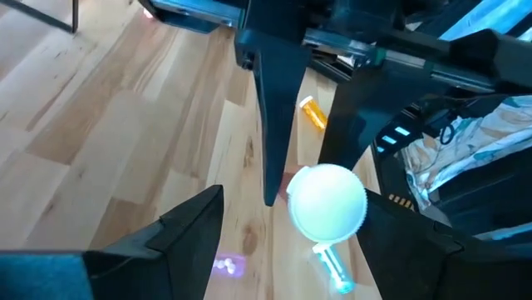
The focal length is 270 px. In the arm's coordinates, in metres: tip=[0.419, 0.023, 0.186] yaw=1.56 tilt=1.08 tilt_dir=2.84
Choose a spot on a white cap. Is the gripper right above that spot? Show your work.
White cap: pixel (327, 199)
Going straight down, the gripper lands at: (292, 199)
Error right in the image ≈ 0.000 m
Error up in the image ≈ -0.010 m
Image right, in the arm's axes = (cos(yaw), sin(yaw)) = (cos(1.56), sin(1.56)) = (0.011, 1.000)
Image up, in the arm's axes = (-sin(yaw), cos(yaw)) = (-1.000, 0.011)
Move = error right * image right + error up * image up = 0.000 * (0.011, 1.000) + (-0.010) * (-1.000, 0.011) = (0.010, 0.000) m
Target = tip + move = (0.419, 0.023) + (0.010, 0.000) = (0.429, 0.023) m
Distance to move = sqrt(0.010^2 + 0.000^2) = 0.010 m
Lined up (within 0.02 m)? 0.010 < 0.02, so yes
